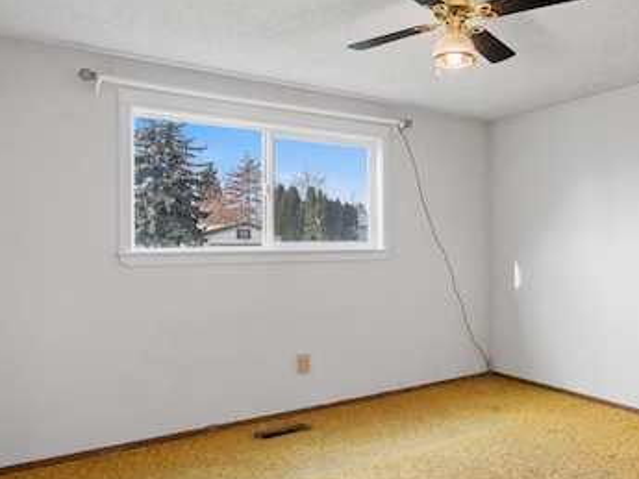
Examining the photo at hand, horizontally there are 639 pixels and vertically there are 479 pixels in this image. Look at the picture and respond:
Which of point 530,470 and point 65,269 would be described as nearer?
point 530,470

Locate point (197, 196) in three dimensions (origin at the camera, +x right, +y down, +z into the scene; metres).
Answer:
(-0.74, -0.27, 3.73)

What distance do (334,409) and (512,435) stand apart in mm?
1246

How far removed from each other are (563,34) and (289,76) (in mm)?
1691

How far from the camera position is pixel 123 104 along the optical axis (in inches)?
135

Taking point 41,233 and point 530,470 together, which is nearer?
point 530,470

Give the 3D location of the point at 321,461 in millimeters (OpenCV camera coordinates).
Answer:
(25, 1176, 3041)

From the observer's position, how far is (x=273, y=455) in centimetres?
315

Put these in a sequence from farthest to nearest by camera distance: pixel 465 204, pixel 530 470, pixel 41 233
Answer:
1. pixel 465 204
2. pixel 41 233
3. pixel 530 470

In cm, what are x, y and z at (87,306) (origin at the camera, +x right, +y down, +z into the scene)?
(-124, 36, 334)

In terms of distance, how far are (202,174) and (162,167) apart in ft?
0.80

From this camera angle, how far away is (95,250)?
3.36 metres

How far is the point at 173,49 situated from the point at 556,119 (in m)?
2.77

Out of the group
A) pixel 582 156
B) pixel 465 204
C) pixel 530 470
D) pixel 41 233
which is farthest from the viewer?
pixel 465 204

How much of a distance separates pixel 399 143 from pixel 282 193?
1017 mm

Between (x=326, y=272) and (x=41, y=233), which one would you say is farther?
(x=326, y=272)

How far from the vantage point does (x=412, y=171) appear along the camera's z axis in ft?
14.4

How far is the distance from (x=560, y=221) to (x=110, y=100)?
315 cm

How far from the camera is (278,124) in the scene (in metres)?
3.89

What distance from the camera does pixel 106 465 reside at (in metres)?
3.14

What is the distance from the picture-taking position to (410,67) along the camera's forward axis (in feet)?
11.1

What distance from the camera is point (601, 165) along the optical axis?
12.6 feet

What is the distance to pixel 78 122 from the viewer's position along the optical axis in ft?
10.9
